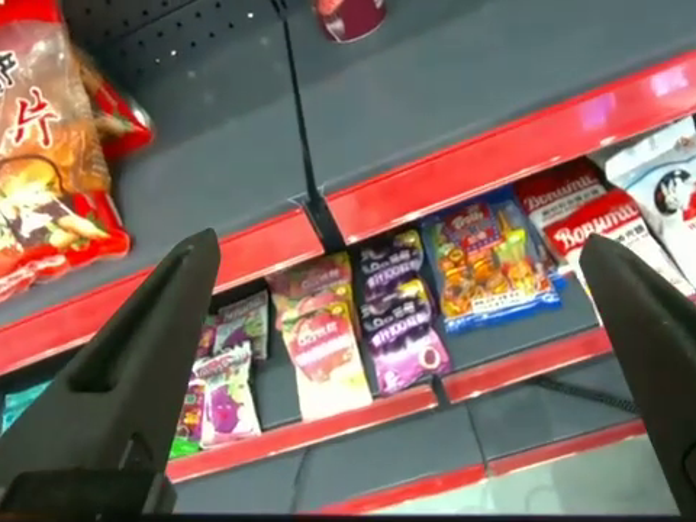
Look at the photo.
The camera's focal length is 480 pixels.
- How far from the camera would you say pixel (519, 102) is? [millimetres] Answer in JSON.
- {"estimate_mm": 317}
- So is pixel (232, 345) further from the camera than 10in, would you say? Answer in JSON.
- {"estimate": true}
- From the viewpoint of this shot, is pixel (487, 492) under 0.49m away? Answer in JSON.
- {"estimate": false}
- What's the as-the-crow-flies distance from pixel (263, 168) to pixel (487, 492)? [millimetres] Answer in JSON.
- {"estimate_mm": 843}
